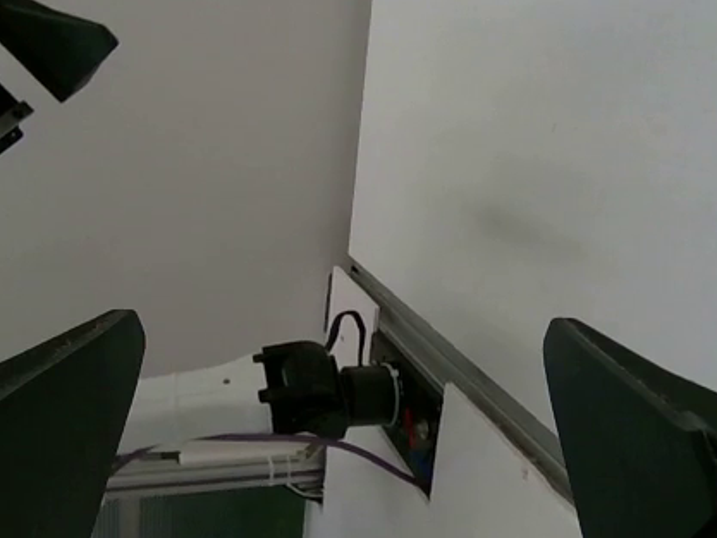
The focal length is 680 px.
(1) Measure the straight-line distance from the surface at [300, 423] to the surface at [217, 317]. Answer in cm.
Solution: 35.4 centimeters
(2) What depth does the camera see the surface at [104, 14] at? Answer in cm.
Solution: 79.9 centimeters
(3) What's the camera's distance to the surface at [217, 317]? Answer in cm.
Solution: 95.9 centimeters
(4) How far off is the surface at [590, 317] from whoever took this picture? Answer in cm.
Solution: 42.4 centimeters
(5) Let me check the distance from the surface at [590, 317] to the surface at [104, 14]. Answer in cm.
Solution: 67.6 centimeters
